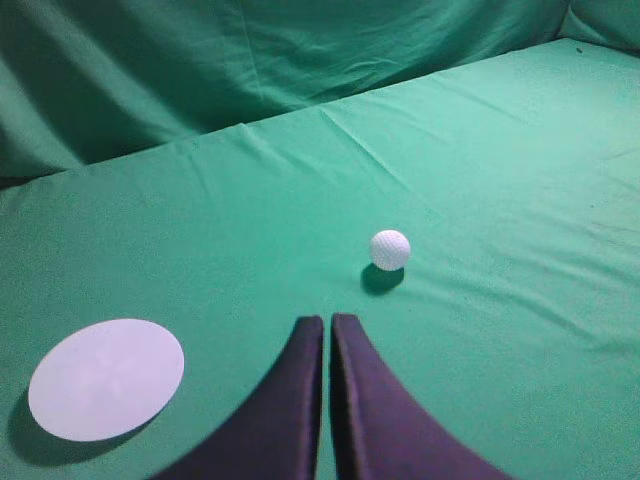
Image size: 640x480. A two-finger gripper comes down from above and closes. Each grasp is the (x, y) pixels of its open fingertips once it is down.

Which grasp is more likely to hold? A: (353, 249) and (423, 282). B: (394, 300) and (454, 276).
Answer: A

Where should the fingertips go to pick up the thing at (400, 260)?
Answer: [[365, 263], [415, 259]]

